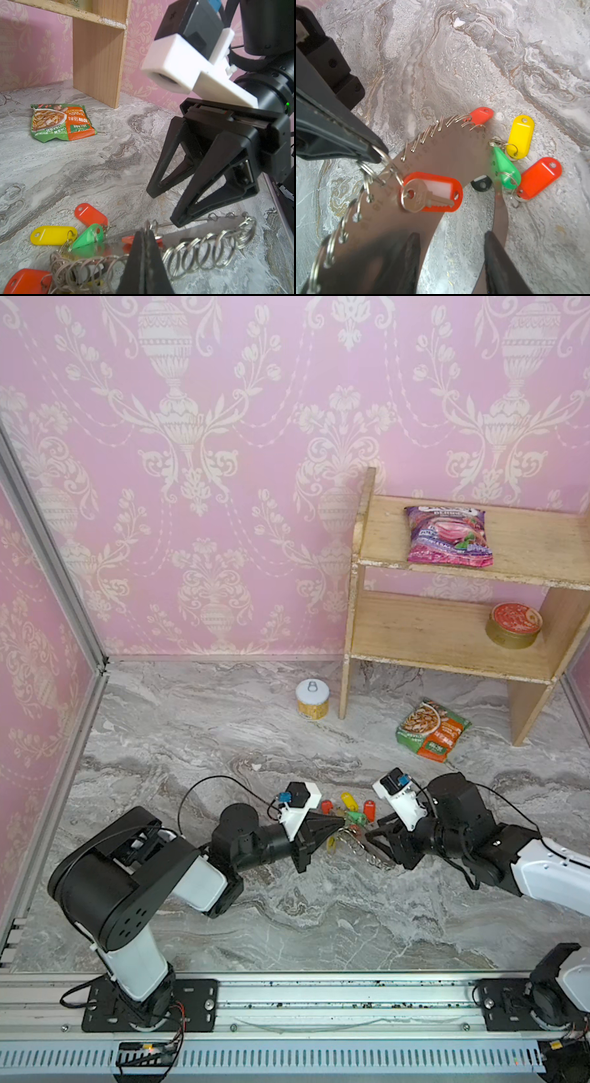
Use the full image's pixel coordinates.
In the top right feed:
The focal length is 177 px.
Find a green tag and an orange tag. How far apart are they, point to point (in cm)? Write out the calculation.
Green tag: at (504, 167), depth: about 17.2 cm
Orange tag: at (539, 177), depth: about 16.7 cm
Difference in the image plane: about 3.3 cm
Depth difference = 17.2 - 16.7 = 0.5 cm
Straight-line distance = sqrt(difference in the image plane^2 + depth difference^2) = sqrt(3.3^2 + 0.5^2) = 3.3 cm
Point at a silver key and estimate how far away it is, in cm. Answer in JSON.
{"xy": [426, 200], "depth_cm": 10.5}
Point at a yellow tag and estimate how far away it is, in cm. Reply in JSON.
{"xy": [521, 136], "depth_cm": 18.5}
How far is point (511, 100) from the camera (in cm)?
21.1
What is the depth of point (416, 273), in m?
0.090
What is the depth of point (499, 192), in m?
0.173
